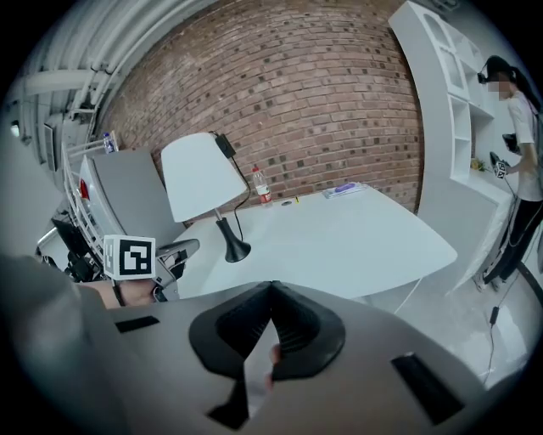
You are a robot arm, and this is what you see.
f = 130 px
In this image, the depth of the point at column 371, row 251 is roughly 0.274 m.
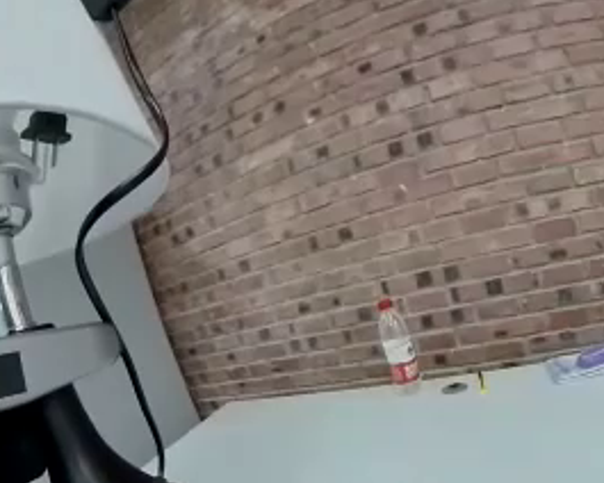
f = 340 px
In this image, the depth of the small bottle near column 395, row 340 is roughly 0.695 m.
